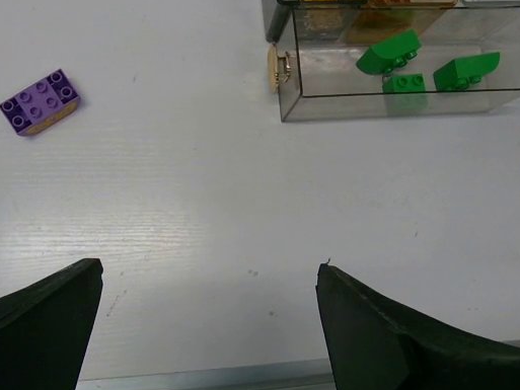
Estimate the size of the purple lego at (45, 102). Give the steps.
Real size ≈ 6.0 cm
Endpoints: (11, 123), (72, 86)
Size in the image = √((72 − 11)² + (123 − 86)²) = 71 px
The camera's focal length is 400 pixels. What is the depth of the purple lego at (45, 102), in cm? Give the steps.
Depth = focal length × real size ÷ size in the image = 400 × 6.0 ÷ 71 = 33.8 cm
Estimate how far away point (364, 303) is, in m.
0.101
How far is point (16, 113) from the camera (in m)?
0.342
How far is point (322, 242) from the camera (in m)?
0.374
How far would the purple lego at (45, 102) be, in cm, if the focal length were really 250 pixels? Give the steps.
Depth = focal length × real size ÷ size in the image = 250 × 6.0 ÷ 71 = 21.1 cm
